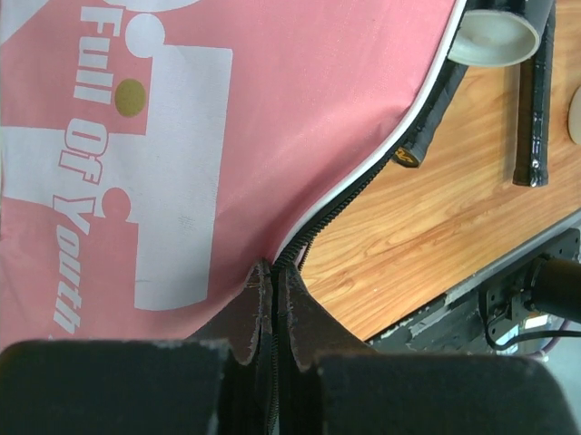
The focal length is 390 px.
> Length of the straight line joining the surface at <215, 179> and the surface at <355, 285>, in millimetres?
Measured in 3D, the distance from the surface at <215, 179> to the surface at <355, 285> is 202 mm.
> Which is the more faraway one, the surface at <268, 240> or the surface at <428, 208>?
Depth comparison of the surface at <268, 240> and the surface at <428, 208>: the farther is the surface at <428, 208>.
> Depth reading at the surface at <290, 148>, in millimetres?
The distance between the lens and the surface at <290, 148> is 126 mm.
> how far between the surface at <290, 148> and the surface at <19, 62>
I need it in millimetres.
The direct distance between the surface at <290, 148> and the surface at <19, 62> works out to 125 mm.
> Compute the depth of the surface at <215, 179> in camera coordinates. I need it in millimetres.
The depth of the surface at <215, 179> is 135 mm.
